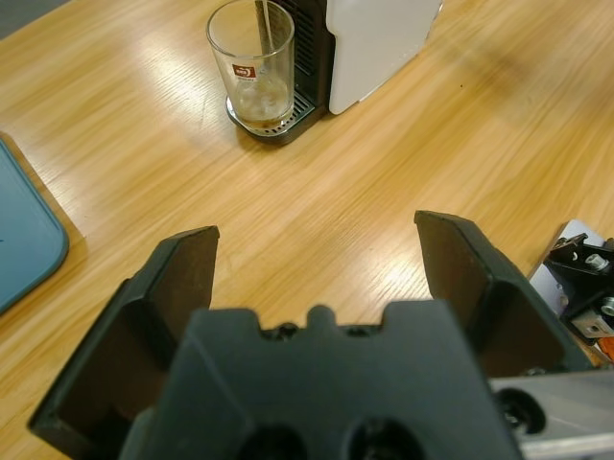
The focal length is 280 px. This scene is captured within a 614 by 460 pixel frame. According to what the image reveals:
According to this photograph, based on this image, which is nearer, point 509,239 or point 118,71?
point 509,239

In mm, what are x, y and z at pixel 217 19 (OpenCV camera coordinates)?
(-82, -194, 240)

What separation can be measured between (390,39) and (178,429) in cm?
37.8

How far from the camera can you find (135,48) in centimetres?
36.3

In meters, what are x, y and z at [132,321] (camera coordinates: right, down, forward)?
(-0.047, 0.019, 0.074)

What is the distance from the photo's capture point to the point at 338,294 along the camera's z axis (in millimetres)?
274

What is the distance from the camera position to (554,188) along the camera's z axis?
0.326 m

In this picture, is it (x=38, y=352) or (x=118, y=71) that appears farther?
(x=118, y=71)

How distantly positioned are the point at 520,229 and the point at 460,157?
103 mm

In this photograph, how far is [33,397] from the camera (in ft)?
0.758

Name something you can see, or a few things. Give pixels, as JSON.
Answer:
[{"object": "glass", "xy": [251, 67]}]

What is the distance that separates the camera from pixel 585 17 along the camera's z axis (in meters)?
0.442

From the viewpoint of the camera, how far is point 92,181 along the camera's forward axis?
0.982 feet

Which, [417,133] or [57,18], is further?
[57,18]

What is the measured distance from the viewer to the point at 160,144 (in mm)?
318

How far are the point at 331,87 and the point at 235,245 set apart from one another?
19.3 centimetres

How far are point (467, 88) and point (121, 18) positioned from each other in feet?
1.565

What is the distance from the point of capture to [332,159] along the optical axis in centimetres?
32.4
